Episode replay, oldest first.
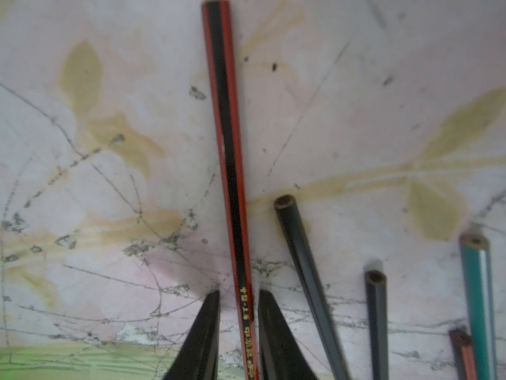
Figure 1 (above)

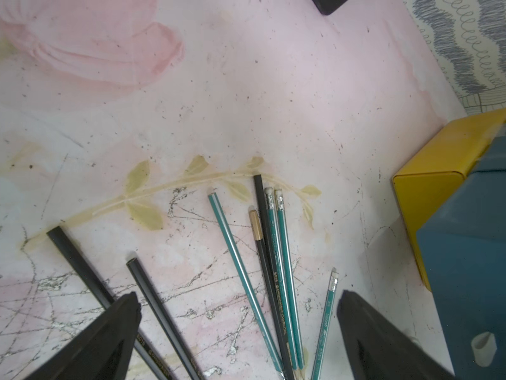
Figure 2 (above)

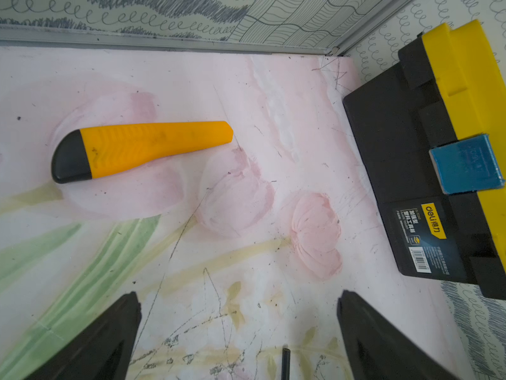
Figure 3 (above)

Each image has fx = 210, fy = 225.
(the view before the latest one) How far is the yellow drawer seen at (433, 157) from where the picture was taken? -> 299 millimetres
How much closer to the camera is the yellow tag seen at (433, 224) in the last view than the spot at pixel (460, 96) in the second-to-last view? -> 109 millimetres
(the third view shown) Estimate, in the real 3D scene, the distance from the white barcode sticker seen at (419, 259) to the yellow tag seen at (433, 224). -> 64 millimetres
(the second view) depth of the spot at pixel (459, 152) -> 278 millimetres
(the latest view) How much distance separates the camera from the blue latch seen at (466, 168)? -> 303 millimetres
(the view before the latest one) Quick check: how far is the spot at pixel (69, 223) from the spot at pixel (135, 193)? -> 42 millimetres
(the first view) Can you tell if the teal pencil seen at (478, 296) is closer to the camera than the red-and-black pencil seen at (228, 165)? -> no
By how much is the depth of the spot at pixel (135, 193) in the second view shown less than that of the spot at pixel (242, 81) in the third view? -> 119 millimetres
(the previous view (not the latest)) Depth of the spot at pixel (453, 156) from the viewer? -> 275 millimetres
